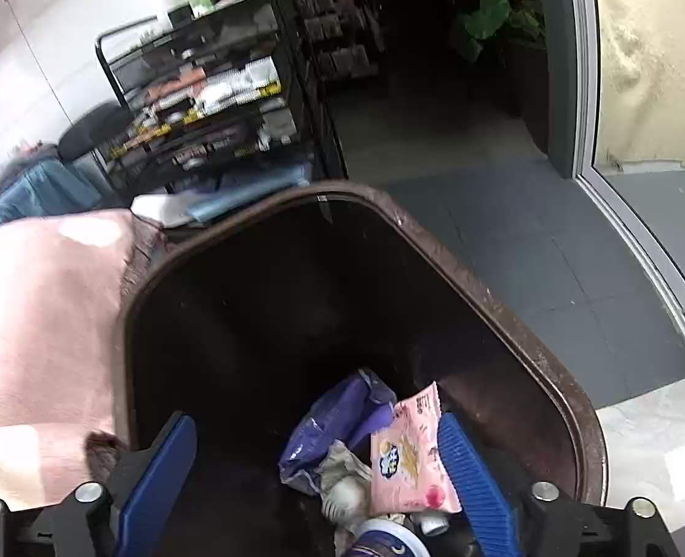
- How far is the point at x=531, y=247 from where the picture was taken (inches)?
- about 42.6in
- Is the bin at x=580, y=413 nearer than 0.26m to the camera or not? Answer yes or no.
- yes
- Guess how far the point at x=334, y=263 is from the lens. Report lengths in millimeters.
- about 320mm
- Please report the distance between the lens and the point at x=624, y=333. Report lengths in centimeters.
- about 78.5cm
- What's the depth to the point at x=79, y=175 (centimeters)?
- about 103.5cm
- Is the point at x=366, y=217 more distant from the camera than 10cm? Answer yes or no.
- yes
